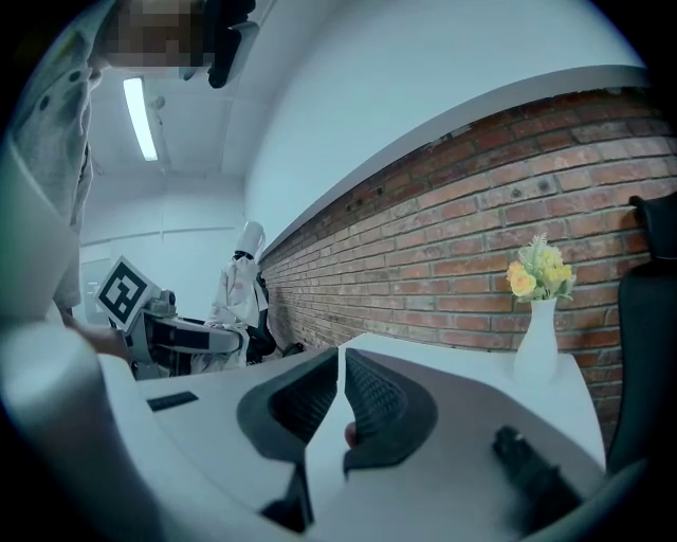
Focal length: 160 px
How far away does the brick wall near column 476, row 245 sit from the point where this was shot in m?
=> 0.381 m.
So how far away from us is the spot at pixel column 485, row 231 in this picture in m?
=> 0.357 m.
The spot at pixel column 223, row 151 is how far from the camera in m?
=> 1.784 m.
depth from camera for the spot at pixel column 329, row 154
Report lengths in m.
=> 0.624 m.
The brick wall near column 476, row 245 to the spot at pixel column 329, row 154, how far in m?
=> 0.680 m.
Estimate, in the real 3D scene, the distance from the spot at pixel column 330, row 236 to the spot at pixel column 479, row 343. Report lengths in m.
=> 0.853 m.
